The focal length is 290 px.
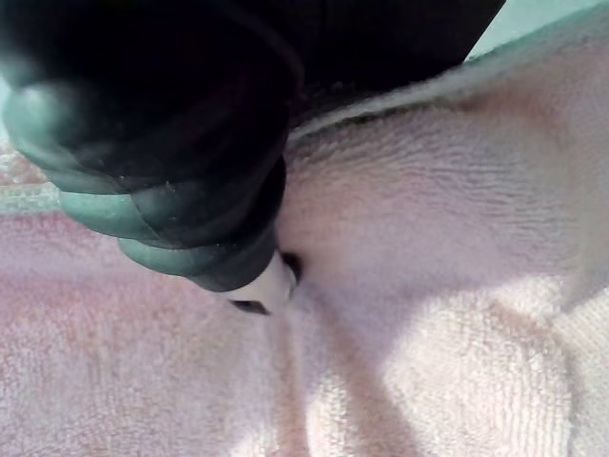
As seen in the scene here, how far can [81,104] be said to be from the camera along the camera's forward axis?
0.123 feet

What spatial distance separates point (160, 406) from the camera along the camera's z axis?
0.314 feet

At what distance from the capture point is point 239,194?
0.060m

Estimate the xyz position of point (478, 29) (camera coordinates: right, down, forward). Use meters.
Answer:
(0.055, -0.065, 0.086)

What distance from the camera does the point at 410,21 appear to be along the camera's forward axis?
0.073 meters

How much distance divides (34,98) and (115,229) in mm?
27

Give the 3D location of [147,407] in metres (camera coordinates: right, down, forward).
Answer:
(-0.050, 0.055, 0.095)

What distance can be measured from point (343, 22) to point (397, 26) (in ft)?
0.061

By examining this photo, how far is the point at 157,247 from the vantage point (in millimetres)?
63

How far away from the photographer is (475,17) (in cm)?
8.3

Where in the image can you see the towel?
[427,286]

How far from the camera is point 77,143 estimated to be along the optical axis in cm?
4.1

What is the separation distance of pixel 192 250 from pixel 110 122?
0.030m

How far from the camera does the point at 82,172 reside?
47 millimetres

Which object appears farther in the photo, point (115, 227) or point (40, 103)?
point (115, 227)
